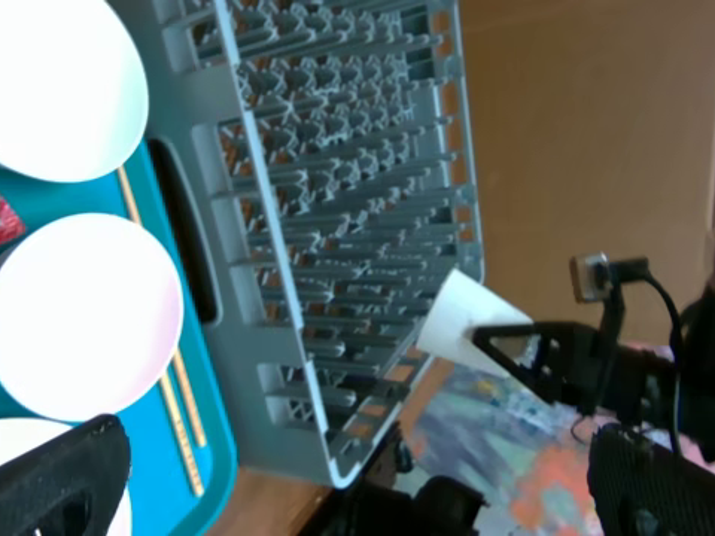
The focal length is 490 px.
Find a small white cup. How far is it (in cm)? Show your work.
Position in the image: (76, 313)
Opposite edges: (0, 381), (166, 252)
Size in pixels = sqrt((166 - 0)**2 + (381 - 252)**2) = 210 px
Actual size ~ 11.7 cm
Depth = focal length * actual size / size in pixels = 490 * 11.7 / 210 = 27.3 cm
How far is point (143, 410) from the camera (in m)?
0.362
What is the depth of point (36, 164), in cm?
25.5
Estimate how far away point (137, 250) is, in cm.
30.9
